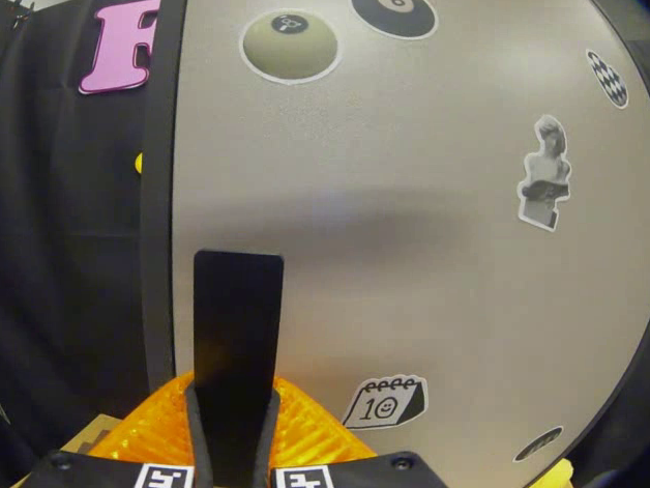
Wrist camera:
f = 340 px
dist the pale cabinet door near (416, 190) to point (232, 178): 3.1 inches
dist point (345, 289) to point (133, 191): 23.8 inches
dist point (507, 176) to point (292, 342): 5.2 inches
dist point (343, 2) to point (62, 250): 28.3 inches
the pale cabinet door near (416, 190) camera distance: 5.3 inches
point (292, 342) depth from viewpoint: 5.5 inches
